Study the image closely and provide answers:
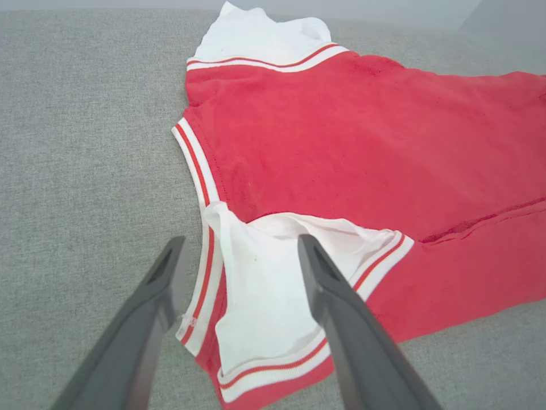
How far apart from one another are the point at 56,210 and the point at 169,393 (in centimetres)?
14.3

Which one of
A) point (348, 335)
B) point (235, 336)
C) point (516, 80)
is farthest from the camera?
point (516, 80)

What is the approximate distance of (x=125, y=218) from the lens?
189 mm

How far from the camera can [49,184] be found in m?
0.186

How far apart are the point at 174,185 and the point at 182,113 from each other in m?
0.063

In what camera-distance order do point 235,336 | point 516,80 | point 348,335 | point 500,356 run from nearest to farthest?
point 348,335
point 235,336
point 500,356
point 516,80

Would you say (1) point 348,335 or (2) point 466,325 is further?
(2) point 466,325

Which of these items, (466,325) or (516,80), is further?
(516,80)

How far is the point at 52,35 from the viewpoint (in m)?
0.240

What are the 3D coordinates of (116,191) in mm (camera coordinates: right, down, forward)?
(-115, -10, 194)

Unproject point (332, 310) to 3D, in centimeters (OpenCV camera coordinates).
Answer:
(1.5, 2.8, 7.5)

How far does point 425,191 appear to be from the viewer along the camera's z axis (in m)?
0.247

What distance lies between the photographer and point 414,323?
0.210 metres

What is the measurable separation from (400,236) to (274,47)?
20.6cm

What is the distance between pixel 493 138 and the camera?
293 mm

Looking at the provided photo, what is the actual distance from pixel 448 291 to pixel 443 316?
1.9 centimetres

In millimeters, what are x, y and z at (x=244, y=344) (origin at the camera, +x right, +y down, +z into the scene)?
(-17, 83, 166)

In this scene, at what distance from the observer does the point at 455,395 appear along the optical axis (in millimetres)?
210

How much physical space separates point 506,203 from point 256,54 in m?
0.268

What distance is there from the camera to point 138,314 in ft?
0.221

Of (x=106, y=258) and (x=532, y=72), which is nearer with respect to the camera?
(x=106, y=258)

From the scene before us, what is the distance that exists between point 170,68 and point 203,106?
0.067 metres

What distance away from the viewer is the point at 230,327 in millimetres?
164
